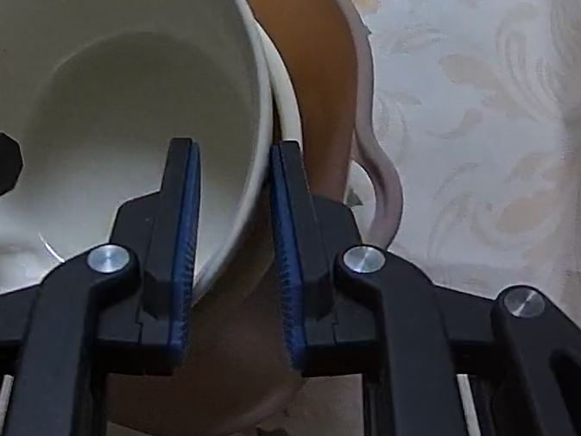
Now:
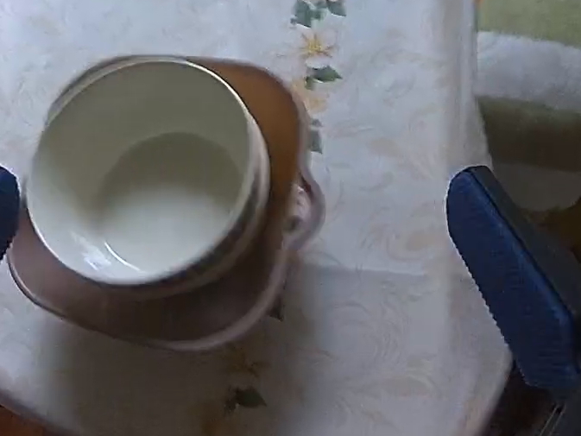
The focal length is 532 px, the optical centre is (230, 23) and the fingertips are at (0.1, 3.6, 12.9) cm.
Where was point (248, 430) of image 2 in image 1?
out of view
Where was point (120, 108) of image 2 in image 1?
out of view
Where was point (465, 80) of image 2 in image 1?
out of view
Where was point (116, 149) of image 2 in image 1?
[47, 66]
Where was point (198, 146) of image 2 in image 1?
[171, 55]
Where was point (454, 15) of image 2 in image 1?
out of view
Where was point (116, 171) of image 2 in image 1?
[51, 102]
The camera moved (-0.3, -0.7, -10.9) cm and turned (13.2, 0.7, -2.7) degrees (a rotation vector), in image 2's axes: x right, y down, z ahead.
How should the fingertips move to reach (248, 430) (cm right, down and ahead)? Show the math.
Match in image 1: out of view, so can't triangulate
Depth ≈ 20.6 cm
Right of the camera ≈ 0.9 cm
Down from the camera ≈ 20.2 cm
From the fingertips = (right, down, depth) - fingertips = (0.9, 20.2, 20.6) - (0.1, 3.6, 12.9) = (0.8, 16.6, 7.7) cm
Between the fingers? no
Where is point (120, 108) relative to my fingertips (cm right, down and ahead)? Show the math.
Match in image 1: out of view, so can't triangulate
Depth ≈ 27.2 cm
Right of the camera ≈ -5.8 cm
Down from the camera ≈ 4.5 cm
From the fingertips = (right, down, depth) - fingertips = (-5.8, 4.5, 27.2) - (0.1, 3.6, 12.9) = (-5.9, 0.9, 14.3) cm
Between the fingers? no
